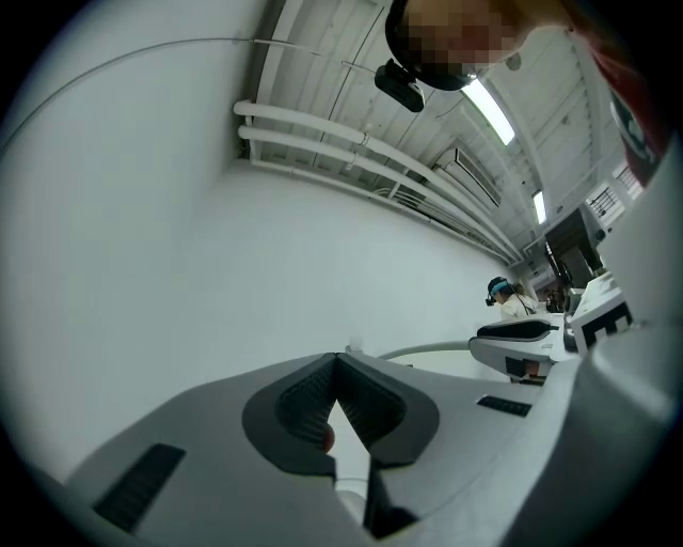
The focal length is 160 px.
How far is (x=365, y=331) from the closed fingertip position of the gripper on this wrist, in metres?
0.745

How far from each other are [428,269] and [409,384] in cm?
145.4

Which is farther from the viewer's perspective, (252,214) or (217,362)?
(252,214)

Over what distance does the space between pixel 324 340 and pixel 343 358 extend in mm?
659

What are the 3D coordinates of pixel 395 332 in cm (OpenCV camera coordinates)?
(30.9, 33.5, 86.9)

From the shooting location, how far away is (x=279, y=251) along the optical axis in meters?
0.834

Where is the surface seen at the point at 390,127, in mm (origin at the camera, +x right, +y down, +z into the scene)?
(461, -1401, 1179)

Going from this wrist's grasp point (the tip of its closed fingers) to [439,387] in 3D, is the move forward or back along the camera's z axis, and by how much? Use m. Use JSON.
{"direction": "back", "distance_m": 0.052}

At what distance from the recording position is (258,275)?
727 millimetres

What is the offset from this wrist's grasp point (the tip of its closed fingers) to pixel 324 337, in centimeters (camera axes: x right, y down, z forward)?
(-8.5, 23.5, 60.1)

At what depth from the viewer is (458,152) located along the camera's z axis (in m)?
1.188

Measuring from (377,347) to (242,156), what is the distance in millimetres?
1861

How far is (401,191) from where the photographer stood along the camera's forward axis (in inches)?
61.27

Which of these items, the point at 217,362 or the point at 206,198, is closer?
the point at 217,362

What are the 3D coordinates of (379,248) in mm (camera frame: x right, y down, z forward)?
(284, -197, 1180)

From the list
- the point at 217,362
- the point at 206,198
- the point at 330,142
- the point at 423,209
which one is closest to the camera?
the point at 217,362

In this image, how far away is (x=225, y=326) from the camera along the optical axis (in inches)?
22.08

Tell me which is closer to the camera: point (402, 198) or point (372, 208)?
point (372, 208)

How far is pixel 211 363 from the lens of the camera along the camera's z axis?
472 millimetres

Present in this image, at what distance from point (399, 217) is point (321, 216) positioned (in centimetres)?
90.8

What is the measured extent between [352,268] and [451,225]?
2010 mm

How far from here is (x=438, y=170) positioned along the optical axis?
1342 mm

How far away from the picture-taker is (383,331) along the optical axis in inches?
33.23

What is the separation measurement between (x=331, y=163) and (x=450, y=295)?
1.743 metres

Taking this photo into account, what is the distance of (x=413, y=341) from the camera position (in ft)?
2.910

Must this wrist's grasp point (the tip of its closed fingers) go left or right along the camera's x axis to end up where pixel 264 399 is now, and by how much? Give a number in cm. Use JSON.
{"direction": "left", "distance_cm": 4.0}

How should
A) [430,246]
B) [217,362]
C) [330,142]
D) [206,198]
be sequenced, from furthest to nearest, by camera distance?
[430,246], [330,142], [206,198], [217,362]
